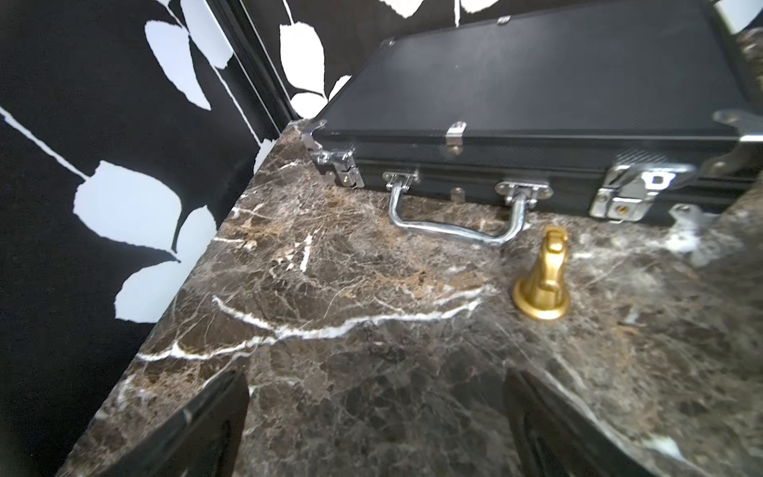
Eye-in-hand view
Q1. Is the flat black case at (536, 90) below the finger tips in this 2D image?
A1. No.

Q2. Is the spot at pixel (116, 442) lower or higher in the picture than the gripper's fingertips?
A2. In the picture, the spot at pixel (116, 442) appears lower than the gripper's fingertips.

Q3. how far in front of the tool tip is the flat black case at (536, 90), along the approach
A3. The forward distance from the fingertips along the gripper's pointing direction to the flat black case at (536, 90) is 15.0 centimeters.

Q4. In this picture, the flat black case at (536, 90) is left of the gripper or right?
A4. To bring the tool in line with the flat black case at (536, 90), nudge it right.

